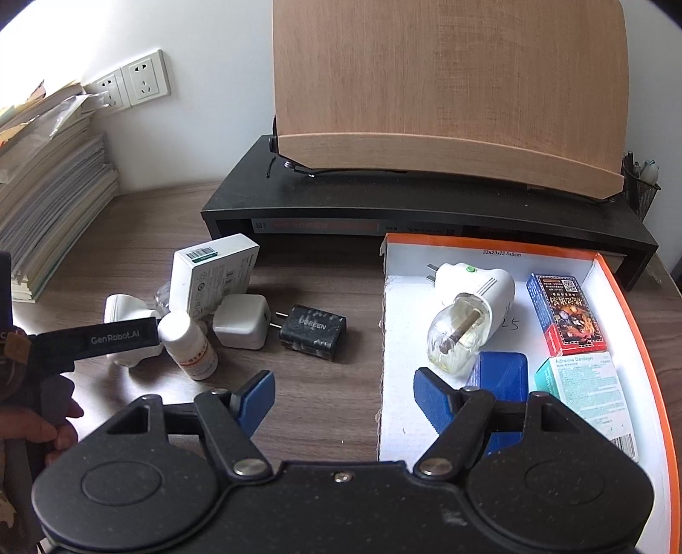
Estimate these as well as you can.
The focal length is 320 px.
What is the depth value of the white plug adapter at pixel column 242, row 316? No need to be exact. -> 10 inches
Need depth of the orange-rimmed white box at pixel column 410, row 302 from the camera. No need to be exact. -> 11 inches
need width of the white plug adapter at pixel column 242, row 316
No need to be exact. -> 2 inches
